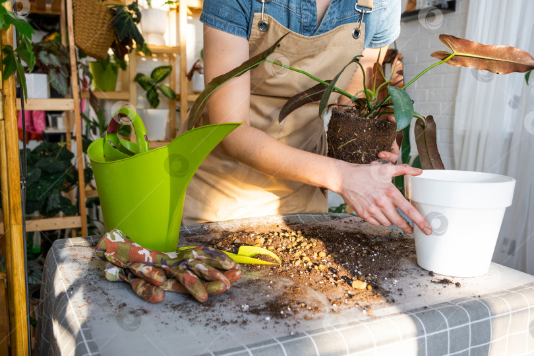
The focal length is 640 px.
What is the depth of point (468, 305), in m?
0.967
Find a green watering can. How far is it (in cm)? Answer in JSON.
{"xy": [149, 178], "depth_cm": 107.8}
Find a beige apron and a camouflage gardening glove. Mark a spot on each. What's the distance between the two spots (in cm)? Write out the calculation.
Beige apron: at (296, 130), depth ≈ 157.6 cm
Camouflage gardening glove: at (167, 269), depth ≈ 101.0 cm
Gap in the image plane ≈ 35.2 cm
Depth gap = 157.6 - 101.0 = 56.6 cm
Distance = √(gap in the image plane² + depth gap²) = √(35.2² + 56.6²) = 66.7 cm
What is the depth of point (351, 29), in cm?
143.0
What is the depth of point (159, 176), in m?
1.079
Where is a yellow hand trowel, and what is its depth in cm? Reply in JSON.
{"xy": [246, 254], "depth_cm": 115.7}
